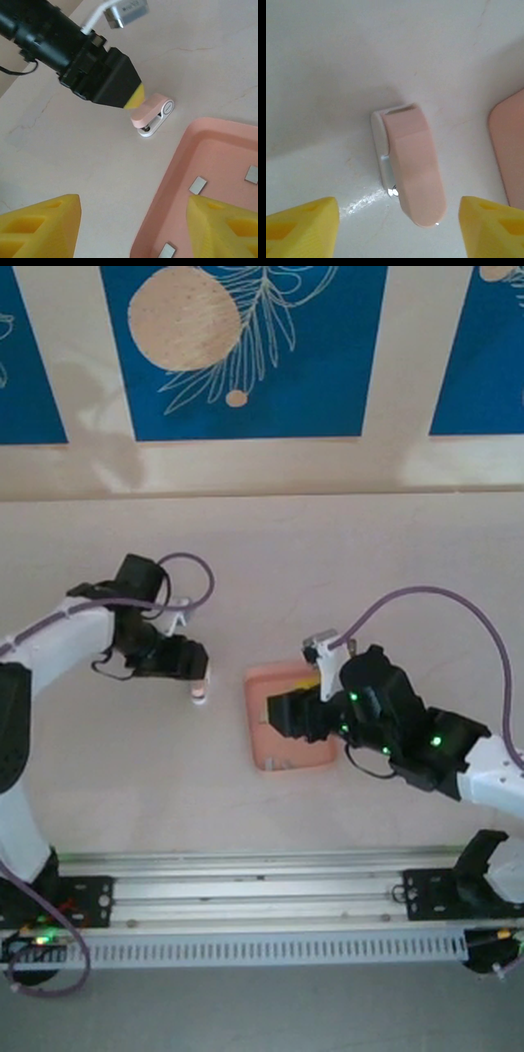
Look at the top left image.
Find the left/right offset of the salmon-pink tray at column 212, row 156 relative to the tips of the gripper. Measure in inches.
Right by 3.8 in

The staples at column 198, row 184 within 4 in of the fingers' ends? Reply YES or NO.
NO

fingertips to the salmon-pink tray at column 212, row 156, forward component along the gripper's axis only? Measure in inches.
5.8 in

